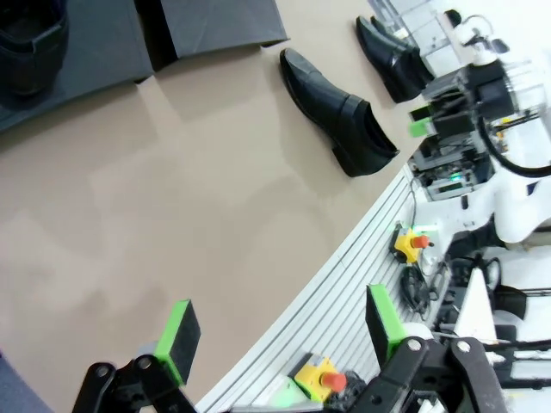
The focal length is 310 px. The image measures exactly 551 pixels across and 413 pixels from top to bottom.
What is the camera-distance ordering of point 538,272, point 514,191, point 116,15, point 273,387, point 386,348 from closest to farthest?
point 386,348
point 116,15
point 273,387
point 514,191
point 538,272

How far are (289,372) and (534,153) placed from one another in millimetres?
2690

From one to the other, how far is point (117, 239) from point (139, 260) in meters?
0.033

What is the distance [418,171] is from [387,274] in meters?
2.174

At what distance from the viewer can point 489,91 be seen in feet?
1.148

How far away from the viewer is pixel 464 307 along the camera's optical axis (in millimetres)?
996

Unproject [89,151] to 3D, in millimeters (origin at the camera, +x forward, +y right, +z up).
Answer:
(303, -208, 66)

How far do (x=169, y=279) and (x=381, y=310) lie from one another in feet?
0.915

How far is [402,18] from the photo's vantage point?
3.048 m

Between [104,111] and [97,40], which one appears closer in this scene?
[97,40]

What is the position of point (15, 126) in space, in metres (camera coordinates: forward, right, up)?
(0.204, -0.236, 0.077)

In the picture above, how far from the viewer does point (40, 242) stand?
25.5 centimetres

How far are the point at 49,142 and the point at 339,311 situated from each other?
66.2cm

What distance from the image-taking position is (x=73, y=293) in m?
0.269

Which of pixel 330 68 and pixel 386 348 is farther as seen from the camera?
pixel 330 68

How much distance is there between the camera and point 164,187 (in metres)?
0.356

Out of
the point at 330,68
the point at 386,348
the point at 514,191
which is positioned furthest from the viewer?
the point at 514,191

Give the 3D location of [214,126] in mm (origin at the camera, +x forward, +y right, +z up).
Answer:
(414, -85, 117)

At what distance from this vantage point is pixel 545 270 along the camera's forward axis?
205.5 cm

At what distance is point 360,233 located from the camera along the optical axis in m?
0.798

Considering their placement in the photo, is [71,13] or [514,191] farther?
[514,191]

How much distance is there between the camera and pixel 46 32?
148 mm

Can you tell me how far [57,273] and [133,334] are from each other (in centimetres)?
10.5
